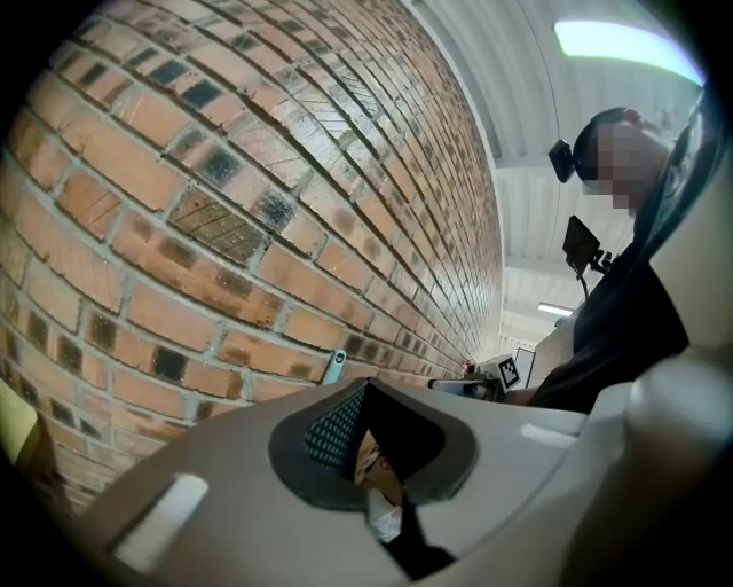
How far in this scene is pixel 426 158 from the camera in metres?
0.401

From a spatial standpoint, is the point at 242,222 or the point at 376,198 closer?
the point at 242,222

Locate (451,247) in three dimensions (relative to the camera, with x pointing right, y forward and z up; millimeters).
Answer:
(317, 591, 171)

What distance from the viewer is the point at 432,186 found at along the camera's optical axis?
44.0 centimetres

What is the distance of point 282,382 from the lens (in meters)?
0.248

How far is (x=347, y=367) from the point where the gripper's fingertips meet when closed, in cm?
25.8

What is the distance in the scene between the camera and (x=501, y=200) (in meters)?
1.542

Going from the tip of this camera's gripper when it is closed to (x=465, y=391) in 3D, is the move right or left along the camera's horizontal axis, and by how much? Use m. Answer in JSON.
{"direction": "right", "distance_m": 0.175}

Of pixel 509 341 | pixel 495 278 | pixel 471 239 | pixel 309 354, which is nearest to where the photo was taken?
pixel 309 354

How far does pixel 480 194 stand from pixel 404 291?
861 mm

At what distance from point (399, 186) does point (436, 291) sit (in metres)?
0.358

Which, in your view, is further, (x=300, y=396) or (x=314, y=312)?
(x=314, y=312)

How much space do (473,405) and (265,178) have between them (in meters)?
0.293

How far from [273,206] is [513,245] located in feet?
9.634

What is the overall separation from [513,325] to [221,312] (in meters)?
5.953

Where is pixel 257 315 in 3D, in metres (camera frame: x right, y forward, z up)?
(-0.147, 0.210, -0.031)

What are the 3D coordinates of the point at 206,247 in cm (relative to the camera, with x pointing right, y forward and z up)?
(-18.4, 15.5, 5.3)

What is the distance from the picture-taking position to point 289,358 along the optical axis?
0.827ft

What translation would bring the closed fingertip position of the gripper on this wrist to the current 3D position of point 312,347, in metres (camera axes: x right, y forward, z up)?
(-0.099, 0.168, -0.039)

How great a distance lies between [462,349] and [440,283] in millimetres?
690

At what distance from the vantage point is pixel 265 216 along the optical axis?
0.194 m

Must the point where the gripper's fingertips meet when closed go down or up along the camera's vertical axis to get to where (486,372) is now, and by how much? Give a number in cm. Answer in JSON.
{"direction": "down", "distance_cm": 11.1}

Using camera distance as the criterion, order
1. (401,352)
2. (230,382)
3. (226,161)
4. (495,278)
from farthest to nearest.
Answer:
(495,278) > (401,352) > (230,382) > (226,161)

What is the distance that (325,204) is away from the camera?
24.7cm

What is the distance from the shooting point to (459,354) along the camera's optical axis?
0.996m

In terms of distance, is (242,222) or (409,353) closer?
(242,222)

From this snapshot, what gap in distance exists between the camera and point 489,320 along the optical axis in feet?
5.722
